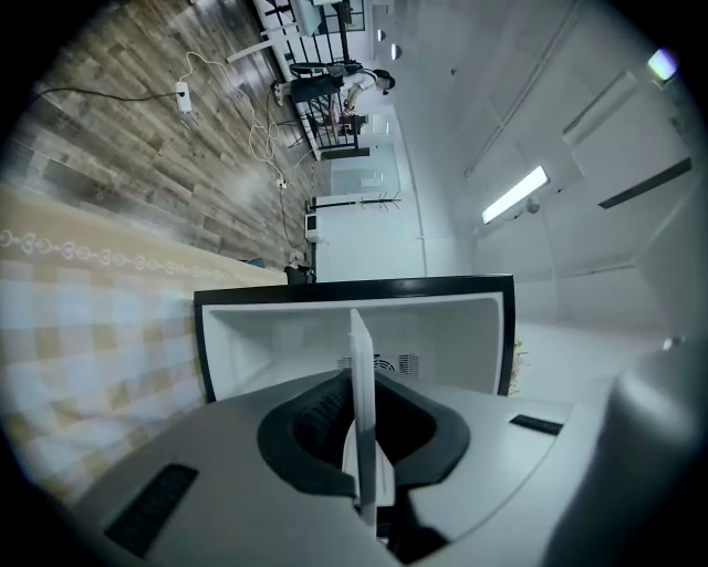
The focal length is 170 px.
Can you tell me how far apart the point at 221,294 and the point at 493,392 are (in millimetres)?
373

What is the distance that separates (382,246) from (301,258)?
4.500 feet

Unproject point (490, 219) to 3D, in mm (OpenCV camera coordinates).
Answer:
(1937, -920, 1952)

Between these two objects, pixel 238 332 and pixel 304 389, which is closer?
pixel 304 389

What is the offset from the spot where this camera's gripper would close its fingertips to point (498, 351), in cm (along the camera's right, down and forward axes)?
(16.4, 2.9, 4.9)

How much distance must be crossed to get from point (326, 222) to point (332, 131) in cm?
190.4

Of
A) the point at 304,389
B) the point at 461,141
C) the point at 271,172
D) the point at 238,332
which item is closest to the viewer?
the point at 304,389

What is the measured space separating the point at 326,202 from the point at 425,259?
2112 millimetres

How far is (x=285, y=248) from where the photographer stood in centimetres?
211.5

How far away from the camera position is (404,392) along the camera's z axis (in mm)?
70

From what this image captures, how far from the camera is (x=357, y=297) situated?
170 mm

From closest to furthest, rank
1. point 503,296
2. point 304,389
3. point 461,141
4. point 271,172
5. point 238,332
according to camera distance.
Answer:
point 304,389, point 503,296, point 238,332, point 271,172, point 461,141

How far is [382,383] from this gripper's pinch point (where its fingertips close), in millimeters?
30

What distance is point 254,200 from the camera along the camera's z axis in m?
1.417

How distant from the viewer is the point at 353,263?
9.484 feet

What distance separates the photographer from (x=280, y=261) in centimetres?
197.4

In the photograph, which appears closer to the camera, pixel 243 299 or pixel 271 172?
pixel 243 299

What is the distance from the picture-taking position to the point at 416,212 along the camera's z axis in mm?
2802

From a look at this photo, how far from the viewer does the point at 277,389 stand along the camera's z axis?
72 mm

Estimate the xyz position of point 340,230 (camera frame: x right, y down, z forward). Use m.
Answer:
(-0.288, -0.956, 2.952)

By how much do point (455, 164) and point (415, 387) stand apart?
4.119m

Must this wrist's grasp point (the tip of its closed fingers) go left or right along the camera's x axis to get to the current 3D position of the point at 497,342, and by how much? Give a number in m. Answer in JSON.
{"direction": "right", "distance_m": 0.162}

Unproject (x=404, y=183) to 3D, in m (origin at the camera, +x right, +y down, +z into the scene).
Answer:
(0.926, -1.931, 2.881)

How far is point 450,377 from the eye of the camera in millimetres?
248

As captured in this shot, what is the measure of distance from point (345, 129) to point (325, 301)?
4078 millimetres

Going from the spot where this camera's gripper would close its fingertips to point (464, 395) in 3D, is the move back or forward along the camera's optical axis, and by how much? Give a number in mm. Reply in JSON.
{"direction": "back", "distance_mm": 50}

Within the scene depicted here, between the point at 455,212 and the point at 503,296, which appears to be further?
the point at 455,212
